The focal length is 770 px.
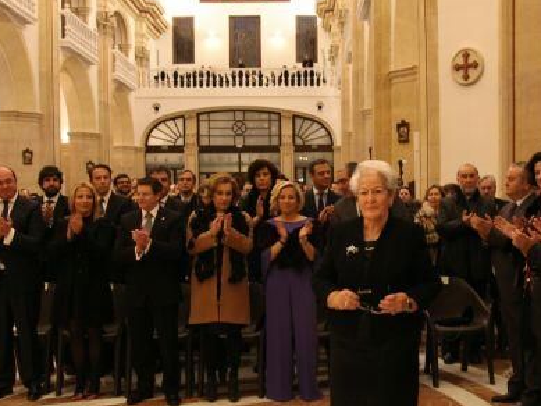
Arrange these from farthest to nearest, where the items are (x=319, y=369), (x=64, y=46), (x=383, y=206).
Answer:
1. (x=64, y=46)
2. (x=319, y=369)
3. (x=383, y=206)

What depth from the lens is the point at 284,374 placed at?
5.99 metres

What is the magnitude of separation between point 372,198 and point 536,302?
4.27 ft

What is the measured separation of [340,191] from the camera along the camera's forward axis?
7.67 meters

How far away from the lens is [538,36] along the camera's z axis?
904cm

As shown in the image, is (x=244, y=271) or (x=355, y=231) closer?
(x=355, y=231)

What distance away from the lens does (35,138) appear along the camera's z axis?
1965 cm

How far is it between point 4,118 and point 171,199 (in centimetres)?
1288

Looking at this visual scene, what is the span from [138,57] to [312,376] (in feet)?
88.5

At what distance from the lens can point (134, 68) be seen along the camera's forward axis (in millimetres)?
29573

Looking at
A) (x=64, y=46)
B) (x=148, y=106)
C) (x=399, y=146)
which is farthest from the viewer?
(x=148, y=106)

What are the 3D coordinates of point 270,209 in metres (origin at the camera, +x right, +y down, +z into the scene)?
(0.01, 0.06, 6.67)

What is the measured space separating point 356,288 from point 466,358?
11.3ft

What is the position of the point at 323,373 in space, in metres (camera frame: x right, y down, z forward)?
(0.48, 1.56, 6.97)

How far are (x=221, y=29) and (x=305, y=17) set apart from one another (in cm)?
380

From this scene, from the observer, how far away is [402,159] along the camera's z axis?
12548 millimetres

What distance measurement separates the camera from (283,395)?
19.6 feet

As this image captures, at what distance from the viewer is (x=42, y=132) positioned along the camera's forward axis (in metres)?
19.8

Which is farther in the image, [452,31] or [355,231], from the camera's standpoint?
[452,31]

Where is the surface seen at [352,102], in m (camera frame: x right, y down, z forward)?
(2.23, -2.71, 20.97)

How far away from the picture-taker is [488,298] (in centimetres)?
713

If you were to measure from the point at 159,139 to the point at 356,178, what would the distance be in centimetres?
2745

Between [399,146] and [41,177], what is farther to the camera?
[399,146]
